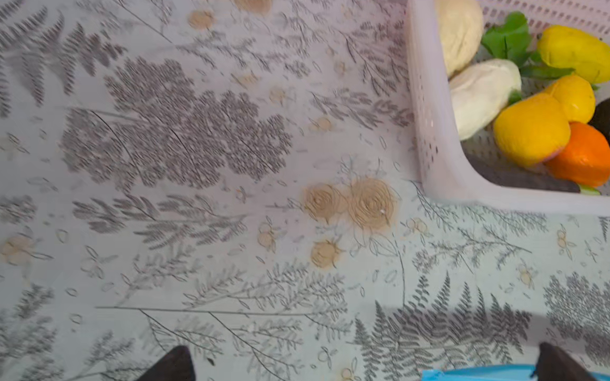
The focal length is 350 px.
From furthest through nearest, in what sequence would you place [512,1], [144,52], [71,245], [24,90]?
[512,1] → [144,52] → [24,90] → [71,245]

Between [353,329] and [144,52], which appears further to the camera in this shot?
[144,52]

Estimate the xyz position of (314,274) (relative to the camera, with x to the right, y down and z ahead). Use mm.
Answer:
(10, 57, 269)

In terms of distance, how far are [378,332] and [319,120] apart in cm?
16.9

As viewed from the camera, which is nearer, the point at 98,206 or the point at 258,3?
the point at 98,206

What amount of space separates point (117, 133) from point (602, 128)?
447 mm

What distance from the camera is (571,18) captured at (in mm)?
346

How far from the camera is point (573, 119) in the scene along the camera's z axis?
31.0 centimetres

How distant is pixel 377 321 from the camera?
264mm

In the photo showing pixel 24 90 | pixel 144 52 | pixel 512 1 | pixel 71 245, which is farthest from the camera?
pixel 512 1

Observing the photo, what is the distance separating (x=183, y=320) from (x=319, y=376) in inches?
3.73

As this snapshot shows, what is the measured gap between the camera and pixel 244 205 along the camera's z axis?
0.278 m

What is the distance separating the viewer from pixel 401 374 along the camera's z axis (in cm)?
25.4

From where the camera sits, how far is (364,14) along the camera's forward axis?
364 mm

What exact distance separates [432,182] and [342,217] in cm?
7.7

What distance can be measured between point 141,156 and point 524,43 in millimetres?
398

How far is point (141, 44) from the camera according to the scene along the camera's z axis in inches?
12.21

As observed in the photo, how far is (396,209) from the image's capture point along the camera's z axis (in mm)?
295

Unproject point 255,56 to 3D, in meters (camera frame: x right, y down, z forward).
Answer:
(-0.043, -0.113, 0.323)

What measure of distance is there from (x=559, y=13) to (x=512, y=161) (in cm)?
19.3

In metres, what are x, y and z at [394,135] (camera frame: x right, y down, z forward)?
(0.085, -0.048, 0.319)

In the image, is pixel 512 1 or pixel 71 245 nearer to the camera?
pixel 71 245

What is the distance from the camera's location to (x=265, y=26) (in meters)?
0.337
